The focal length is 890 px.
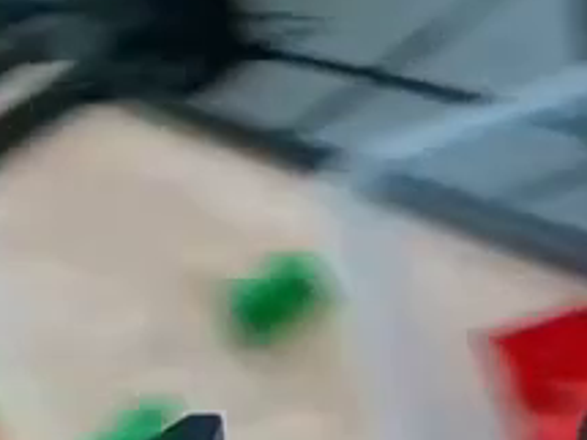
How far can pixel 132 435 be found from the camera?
47.1 centimetres

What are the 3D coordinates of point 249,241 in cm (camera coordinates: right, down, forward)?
(-3.1, 1.7, 64.0)

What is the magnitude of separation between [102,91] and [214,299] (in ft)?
1.33

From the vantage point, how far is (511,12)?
2.74 metres

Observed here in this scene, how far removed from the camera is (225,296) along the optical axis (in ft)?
1.96

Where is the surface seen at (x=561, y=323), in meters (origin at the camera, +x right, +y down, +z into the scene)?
(0.130, 0.051, 0.423)

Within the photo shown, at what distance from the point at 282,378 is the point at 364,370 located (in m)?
0.05

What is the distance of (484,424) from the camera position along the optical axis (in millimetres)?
438

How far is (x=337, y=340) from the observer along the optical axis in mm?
527

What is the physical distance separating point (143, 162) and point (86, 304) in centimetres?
18.7

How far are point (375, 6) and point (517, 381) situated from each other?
2.80 metres

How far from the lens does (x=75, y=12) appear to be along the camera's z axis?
2804mm

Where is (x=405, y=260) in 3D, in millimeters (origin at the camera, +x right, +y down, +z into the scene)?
(72, 27, 563)

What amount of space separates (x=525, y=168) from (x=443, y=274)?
0.467ft

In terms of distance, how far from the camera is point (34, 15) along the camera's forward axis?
2.66 m

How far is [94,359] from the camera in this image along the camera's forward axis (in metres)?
0.59

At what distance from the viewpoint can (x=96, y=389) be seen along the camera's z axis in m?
0.56

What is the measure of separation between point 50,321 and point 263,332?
0.597 ft
